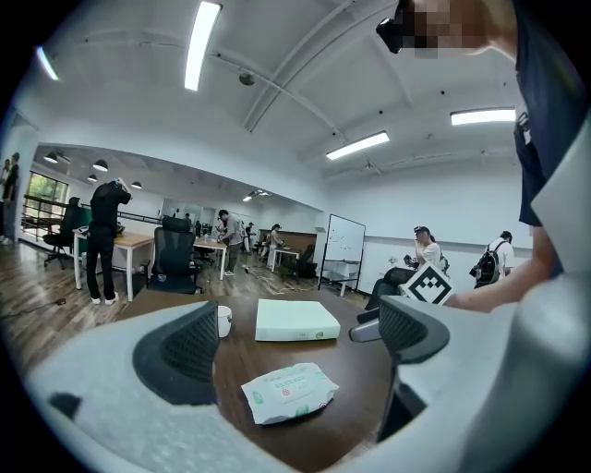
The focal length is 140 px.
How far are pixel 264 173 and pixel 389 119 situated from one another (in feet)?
9.200

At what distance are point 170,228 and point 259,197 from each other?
392.9 centimetres

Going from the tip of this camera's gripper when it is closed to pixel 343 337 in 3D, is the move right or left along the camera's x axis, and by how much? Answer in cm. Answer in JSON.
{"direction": "right", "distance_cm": 18.0}

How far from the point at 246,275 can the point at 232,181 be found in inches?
89.42

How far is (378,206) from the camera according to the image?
10.437 ft

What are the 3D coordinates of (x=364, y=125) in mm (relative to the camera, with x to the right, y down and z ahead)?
(1242, -2103, 2127)

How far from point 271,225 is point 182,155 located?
390.6 cm

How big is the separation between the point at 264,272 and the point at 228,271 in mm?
1016

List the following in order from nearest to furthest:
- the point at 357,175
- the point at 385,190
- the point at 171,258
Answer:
the point at 171,258 < the point at 385,190 < the point at 357,175

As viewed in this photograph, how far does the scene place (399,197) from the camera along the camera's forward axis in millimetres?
2785

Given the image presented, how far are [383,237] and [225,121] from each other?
451.3cm

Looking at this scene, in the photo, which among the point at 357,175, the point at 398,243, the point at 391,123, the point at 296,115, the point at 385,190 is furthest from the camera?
the point at 357,175

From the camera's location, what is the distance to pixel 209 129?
2.223m

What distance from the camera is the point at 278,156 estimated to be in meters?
3.275

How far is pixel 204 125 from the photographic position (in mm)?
2140

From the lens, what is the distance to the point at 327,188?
14.179 ft

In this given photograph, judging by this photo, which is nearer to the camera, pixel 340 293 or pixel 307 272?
pixel 340 293

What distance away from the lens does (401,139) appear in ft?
6.834

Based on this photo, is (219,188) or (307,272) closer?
(307,272)

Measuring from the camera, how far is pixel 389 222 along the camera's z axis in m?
2.913

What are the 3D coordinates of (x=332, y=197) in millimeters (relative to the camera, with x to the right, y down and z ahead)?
(1076, -1204, 4344)

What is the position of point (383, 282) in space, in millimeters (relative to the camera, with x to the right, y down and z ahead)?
(779, 443, 1141)

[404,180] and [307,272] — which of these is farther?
[307,272]

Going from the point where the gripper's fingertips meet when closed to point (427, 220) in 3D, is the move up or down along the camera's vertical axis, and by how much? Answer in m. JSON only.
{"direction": "up", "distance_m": 0.345}

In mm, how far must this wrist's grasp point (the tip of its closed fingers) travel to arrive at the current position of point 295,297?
851

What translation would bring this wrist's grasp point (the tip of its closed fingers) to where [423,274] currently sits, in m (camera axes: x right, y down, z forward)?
(0.186, 0.010, 0.061)

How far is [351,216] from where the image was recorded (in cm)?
375.0
